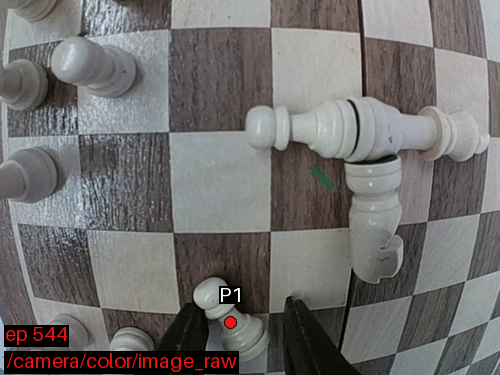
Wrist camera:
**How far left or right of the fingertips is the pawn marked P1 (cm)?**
left 0.4 centimeters

